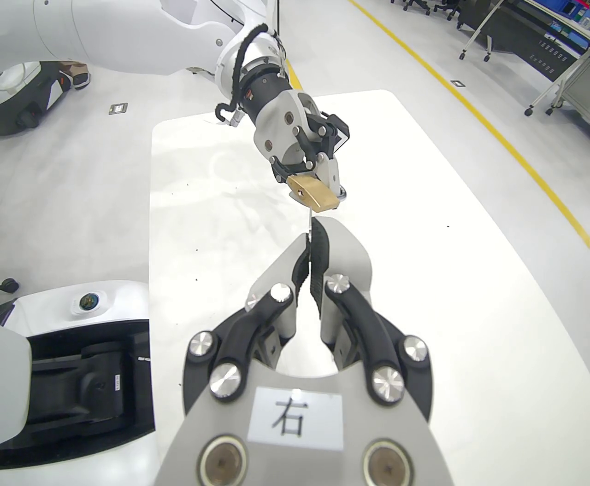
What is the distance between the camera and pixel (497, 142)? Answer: 1.785 m
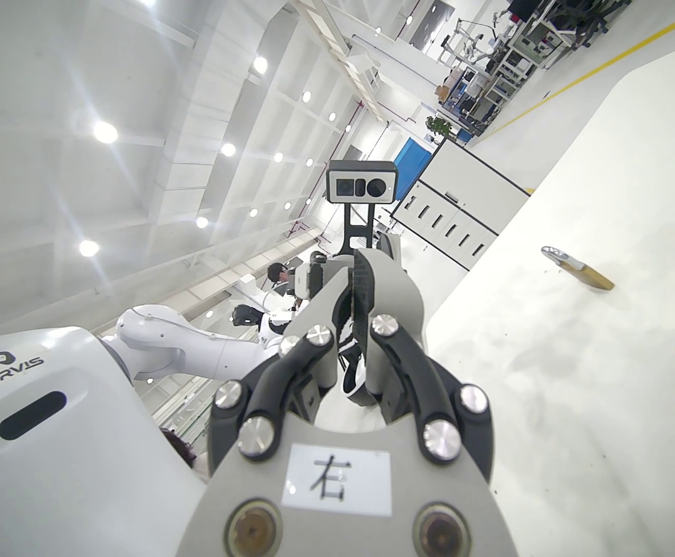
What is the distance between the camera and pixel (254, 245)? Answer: 6.324 m
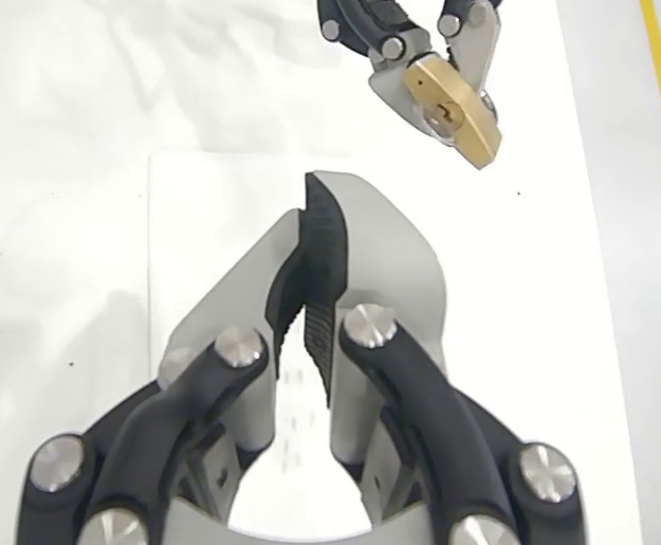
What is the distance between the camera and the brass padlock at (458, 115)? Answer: 0.180 m
